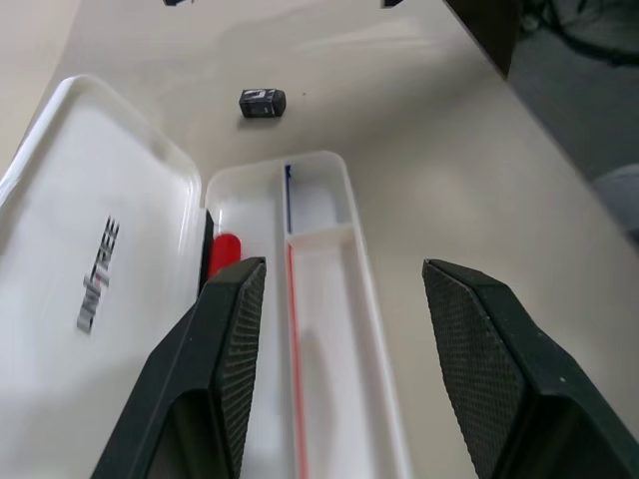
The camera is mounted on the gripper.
### Give the depth of the spot at x=233, y=368 relative to the camera. I need it in m. Answer in JSON.
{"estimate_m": 0.066}

### How much distance separates the camera from the spot at x=243, y=287? I need it in m. Answer in JSON.
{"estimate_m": 0.077}

### Which one is deeper in the image, the spot at x=82, y=95 or the spot at x=265, y=94? Answer in JSON.
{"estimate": "spot at x=265, y=94"}

### The spot at x=87, y=220 is how far from the camera? I need it in m. Answer in JSON.
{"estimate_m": 0.152}

### Where along the depth axis is the spot at x=402, y=46, counting from the camera? I need it in m. Answer in JSON.
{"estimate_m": 0.315}

